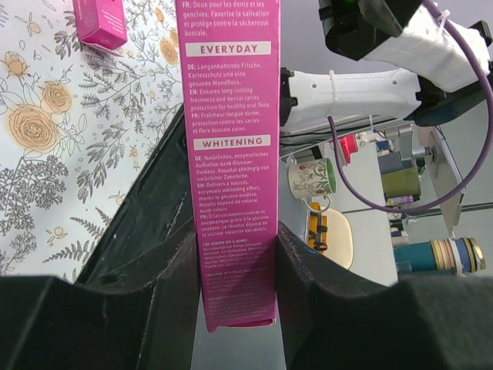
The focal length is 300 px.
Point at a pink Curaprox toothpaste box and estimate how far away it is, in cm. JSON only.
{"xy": [229, 57], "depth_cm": 9.5}
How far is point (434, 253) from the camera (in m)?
2.16
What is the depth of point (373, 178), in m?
2.78
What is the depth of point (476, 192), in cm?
268.1
